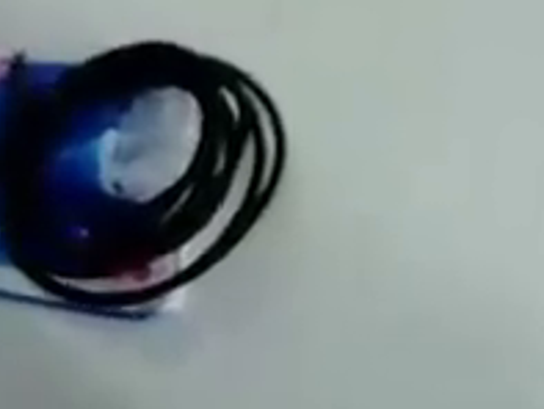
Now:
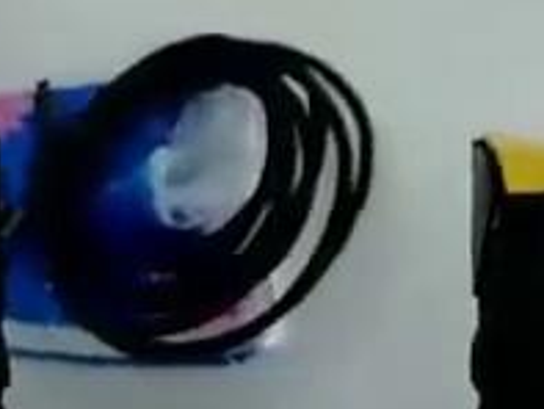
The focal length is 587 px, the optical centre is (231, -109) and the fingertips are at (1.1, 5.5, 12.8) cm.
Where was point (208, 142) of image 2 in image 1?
[152, 130]
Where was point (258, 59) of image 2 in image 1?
[201, 70]
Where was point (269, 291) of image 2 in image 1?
[178, 259]
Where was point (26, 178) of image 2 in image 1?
out of view
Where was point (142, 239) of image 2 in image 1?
[83, 201]
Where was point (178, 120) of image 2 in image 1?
[128, 109]
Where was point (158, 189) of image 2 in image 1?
[104, 163]
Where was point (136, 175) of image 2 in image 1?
[87, 148]
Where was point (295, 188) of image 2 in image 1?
[215, 178]
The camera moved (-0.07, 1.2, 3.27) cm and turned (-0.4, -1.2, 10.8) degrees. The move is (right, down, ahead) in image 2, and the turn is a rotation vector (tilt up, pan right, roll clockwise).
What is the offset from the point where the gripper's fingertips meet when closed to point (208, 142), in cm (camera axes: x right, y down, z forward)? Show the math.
Same point in image 1: (152, 130)
Lens distortion: too large to triangulate
Depth ≈ 16.8 cm
Right of the camera ≈ -0.7 cm
Down from the camera ≈ 7.7 cm
From the fingertips = (right, down, depth) − fingertips = (-0.7, 7.7, 16.8) − (1.1, 5.5, 12.8) = (-1.8, 2.2, 4.0) cm
Between the fingers? no
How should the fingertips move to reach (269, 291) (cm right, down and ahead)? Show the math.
Same point in image 1: (178, 259)
Lens distortion: too large to triangulate
Depth ≈ 13.6 cm
Right of the camera ≈ 1.1 cm
Down from the camera ≈ 11.2 cm
From the fingertips = (right, down, depth) − fingertips = (1.1, 11.2, 13.6) − (1.1, 5.5, 12.8) = (0.0, 5.7, 0.8) cm
Between the fingers? no
